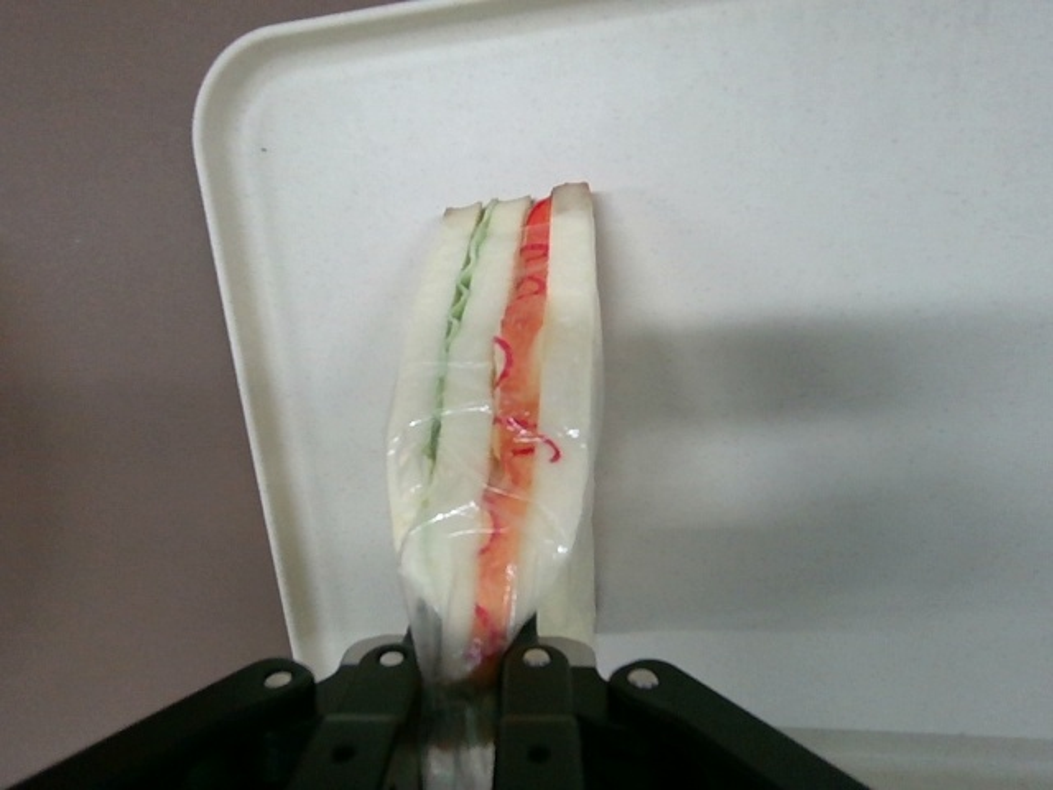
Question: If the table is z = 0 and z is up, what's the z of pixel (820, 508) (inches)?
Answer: 0.0 inches

